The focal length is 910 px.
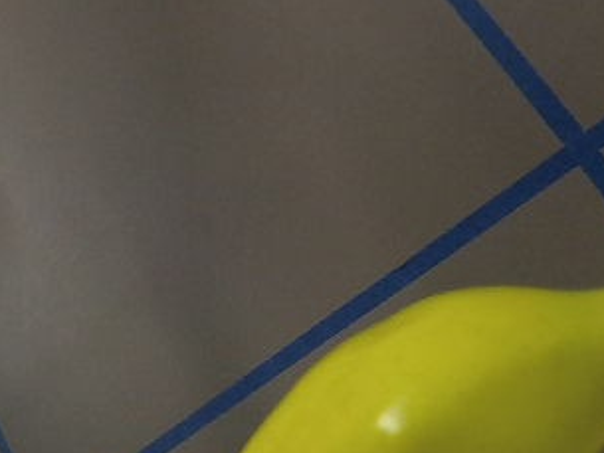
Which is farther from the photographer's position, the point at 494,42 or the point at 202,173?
the point at 202,173

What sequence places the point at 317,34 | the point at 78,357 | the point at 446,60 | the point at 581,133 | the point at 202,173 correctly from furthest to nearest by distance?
the point at 78,357 > the point at 202,173 > the point at 317,34 > the point at 446,60 > the point at 581,133

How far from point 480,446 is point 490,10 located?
1.083 ft

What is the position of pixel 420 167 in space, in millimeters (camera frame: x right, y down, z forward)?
(55, -28, 441)

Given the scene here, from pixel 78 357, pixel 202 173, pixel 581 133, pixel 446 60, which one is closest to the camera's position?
pixel 581 133

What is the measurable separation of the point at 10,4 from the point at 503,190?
0.334m

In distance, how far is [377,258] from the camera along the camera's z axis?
45.3 centimetres

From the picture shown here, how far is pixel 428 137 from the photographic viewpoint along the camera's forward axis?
1.438ft

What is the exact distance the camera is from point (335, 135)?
1.513ft

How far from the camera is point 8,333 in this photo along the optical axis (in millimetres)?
578

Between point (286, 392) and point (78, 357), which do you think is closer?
point (286, 392)

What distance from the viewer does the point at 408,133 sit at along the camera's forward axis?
17.44 inches

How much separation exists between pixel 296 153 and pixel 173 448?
0.184 metres

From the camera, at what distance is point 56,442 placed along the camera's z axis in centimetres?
56.0

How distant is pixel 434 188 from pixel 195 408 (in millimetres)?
184

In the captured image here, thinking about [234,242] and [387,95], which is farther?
[234,242]

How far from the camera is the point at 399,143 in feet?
1.461

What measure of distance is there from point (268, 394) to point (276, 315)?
43mm

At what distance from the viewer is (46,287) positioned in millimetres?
559

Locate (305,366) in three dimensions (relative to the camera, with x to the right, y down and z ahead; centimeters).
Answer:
(0.2, 7.2, 47.3)

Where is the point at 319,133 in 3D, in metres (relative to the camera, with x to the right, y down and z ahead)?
(0.009, -0.047, 0.465)

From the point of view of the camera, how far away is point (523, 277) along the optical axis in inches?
16.51

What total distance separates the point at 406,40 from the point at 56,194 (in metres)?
0.239
